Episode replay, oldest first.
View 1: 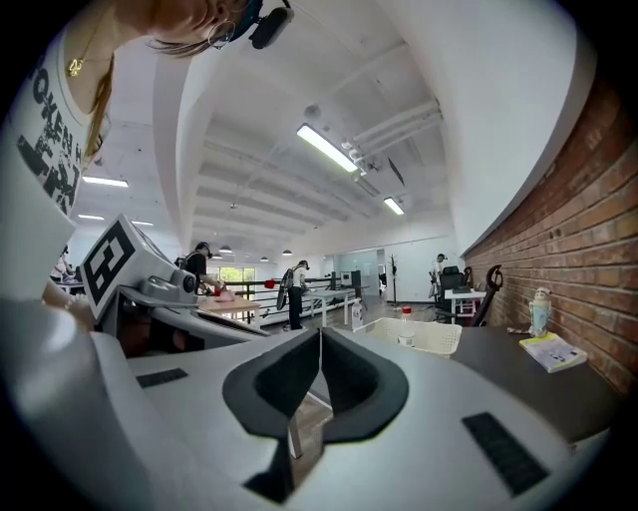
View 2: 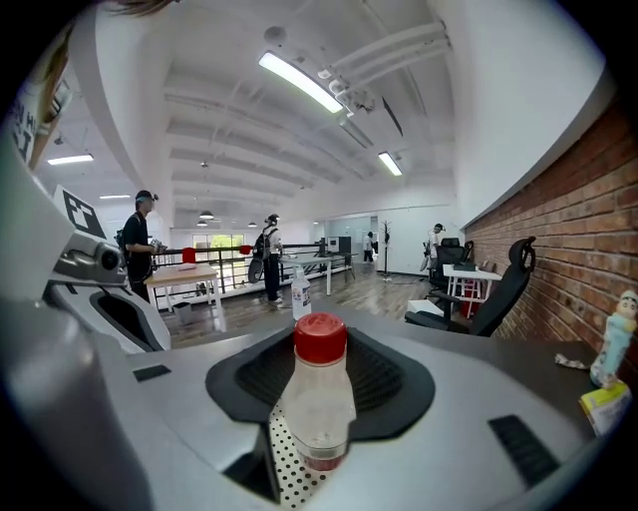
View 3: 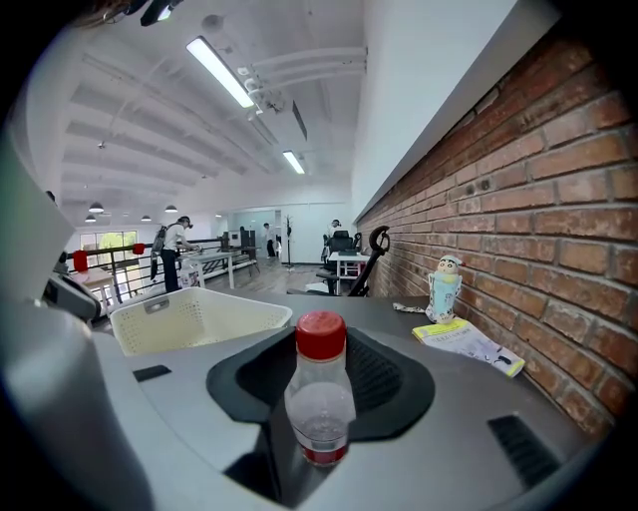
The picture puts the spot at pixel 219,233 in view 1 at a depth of 5.70 m.
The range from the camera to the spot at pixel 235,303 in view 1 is 1.82 m.
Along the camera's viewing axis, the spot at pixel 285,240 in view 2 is 5.78 m out.
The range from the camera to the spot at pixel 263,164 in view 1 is 2.67 m.
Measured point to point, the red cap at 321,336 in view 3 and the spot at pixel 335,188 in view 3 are 5.35 m apart.
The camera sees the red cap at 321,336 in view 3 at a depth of 0.09 m.
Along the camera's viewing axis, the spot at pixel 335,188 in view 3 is 4.89 m out.
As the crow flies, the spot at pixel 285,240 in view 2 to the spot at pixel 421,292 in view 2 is 4.82 m.
